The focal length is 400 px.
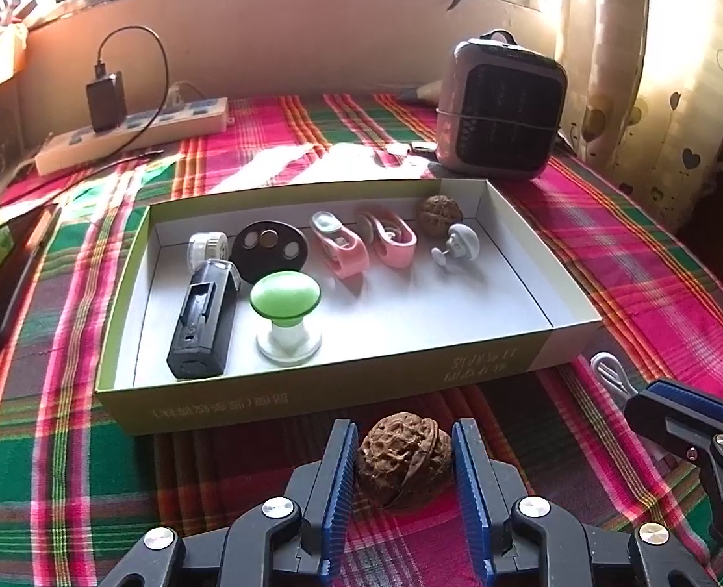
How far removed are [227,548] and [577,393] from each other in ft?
0.638

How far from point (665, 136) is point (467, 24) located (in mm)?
516

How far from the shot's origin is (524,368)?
193 millimetres

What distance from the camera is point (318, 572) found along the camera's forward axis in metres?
0.062

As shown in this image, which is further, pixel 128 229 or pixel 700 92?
pixel 700 92

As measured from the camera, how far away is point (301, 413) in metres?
0.171

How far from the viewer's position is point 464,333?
217 mm

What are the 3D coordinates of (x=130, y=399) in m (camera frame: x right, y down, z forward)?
(-0.094, 0.040, 0.138)

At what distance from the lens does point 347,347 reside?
0.204 meters

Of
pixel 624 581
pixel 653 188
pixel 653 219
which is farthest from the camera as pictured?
pixel 653 188

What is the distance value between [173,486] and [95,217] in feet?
0.839

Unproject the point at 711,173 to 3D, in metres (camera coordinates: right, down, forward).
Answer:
(0.805, -0.313, 0.642)

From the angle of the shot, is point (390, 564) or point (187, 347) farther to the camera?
point (187, 347)

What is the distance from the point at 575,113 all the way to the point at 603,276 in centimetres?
35.6

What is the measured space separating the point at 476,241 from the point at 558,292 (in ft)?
0.209

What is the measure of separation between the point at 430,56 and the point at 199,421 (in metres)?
0.627

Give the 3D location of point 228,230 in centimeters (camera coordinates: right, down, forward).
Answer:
(-9.1, -4.4, 26.2)

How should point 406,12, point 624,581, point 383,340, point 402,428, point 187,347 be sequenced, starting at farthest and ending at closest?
1. point 406,12
2. point 383,340
3. point 187,347
4. point 402,428
5. point 624,581

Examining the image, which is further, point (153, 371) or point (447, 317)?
point (447, 317)

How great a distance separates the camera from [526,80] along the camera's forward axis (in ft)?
0.974

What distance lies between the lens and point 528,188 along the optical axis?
36.9cm

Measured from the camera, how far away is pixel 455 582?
122mm

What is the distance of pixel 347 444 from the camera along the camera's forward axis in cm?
10.4
